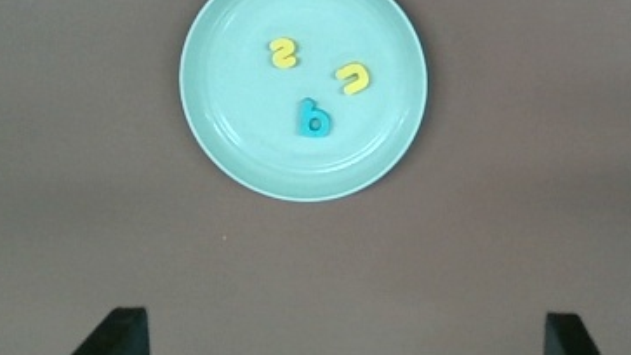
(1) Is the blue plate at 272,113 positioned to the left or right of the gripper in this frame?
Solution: Left
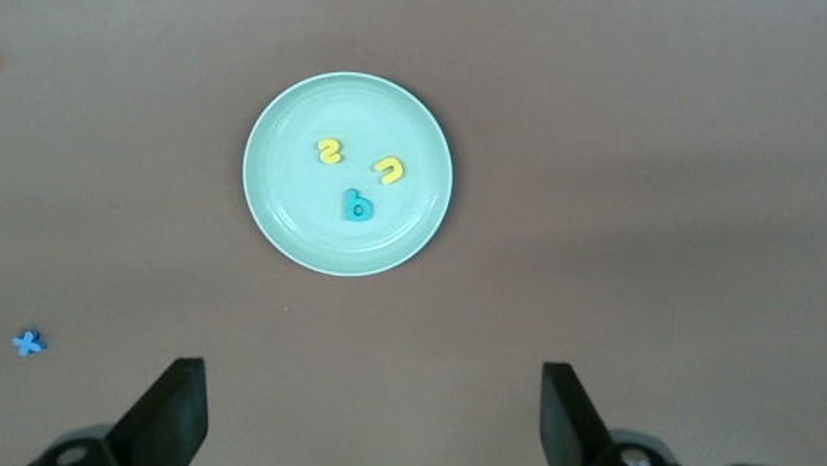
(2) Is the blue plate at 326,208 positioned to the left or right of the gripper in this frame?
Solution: Left
